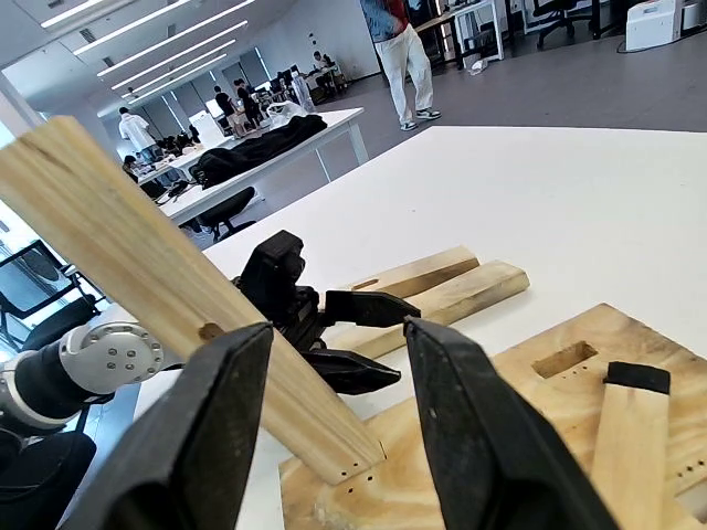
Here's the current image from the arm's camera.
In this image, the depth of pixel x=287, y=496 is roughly 20.5 centimeters.
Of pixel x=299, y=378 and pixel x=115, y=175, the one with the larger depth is pixel x=299, y=378.
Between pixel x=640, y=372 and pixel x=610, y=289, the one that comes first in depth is pixel x=640, y=372.
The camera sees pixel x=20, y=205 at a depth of 11.9 centimeters.
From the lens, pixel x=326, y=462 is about 18.7 centimeters away.
